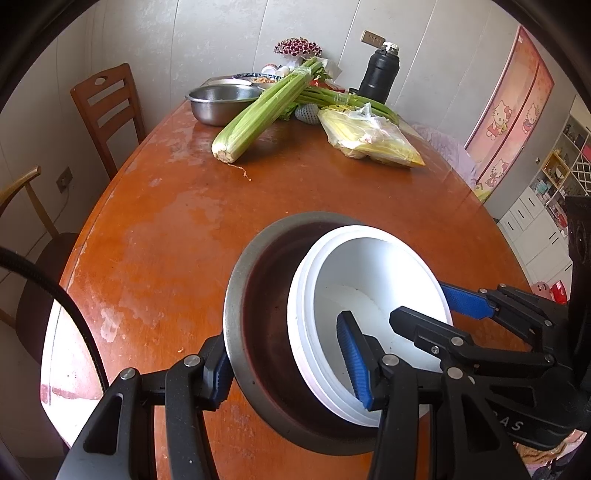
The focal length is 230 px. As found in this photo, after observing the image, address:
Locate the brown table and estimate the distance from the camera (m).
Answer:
(166,221), 0.220 m

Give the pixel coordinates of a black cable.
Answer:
(55,288)

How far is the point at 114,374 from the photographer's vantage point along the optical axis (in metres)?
0.122

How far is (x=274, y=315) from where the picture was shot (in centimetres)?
11.3

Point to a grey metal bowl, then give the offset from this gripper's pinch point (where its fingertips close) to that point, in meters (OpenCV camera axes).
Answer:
(236, 295), offset (-0.025, -0.018, -0.033)

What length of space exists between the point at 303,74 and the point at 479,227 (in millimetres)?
499

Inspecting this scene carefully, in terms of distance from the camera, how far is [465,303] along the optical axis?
12.8cm

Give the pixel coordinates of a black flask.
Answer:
(381, 70)

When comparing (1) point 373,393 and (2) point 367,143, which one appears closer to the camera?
(1) point 373,393

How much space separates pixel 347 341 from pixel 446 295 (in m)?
0.100

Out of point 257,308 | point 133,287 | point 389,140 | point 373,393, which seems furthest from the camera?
point 389,140

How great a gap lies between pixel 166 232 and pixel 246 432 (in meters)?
0.202

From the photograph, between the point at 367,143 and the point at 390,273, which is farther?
the point at 367,143

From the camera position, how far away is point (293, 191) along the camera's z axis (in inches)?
11.31

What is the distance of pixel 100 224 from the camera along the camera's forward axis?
198mm

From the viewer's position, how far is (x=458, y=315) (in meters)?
0.223

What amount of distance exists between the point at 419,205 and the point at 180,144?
0.425 metres

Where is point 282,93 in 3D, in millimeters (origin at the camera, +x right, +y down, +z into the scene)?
(-19, -278, 308)

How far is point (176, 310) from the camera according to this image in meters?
0.169

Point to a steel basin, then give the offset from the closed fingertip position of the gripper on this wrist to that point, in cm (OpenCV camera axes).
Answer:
(218, 101), offset (-13.0, -30.8, 18.1)

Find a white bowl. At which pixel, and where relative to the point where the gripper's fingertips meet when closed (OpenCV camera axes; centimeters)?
(369,266), offset (4.9, -3.0, 0.9)

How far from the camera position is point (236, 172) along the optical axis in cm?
29.0

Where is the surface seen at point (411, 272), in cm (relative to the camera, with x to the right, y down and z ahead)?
(7.7, 0.9, 13.3)
